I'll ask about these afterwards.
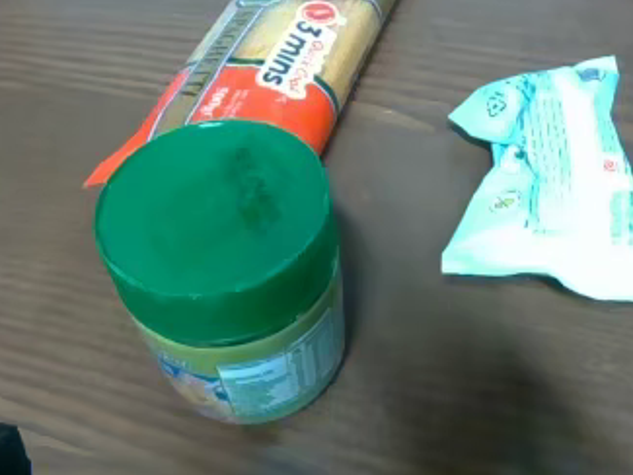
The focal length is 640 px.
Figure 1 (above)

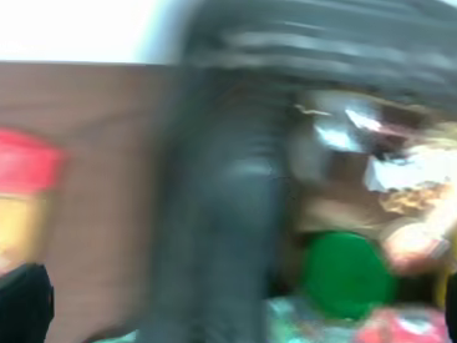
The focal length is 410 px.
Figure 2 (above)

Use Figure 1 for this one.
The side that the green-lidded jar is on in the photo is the left.
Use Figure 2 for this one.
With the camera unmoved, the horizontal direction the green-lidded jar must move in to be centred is left.
